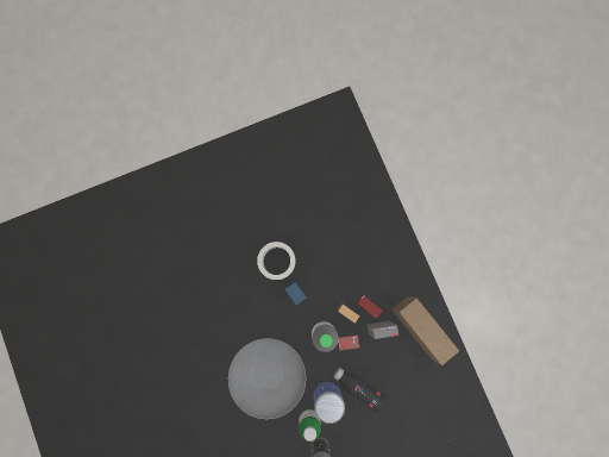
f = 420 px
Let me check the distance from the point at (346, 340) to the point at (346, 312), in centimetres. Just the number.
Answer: 8
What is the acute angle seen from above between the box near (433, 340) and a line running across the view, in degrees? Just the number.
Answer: 52
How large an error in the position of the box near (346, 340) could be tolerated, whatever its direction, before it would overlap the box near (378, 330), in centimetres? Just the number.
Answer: 3
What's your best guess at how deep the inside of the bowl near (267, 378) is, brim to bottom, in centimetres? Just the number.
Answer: 5
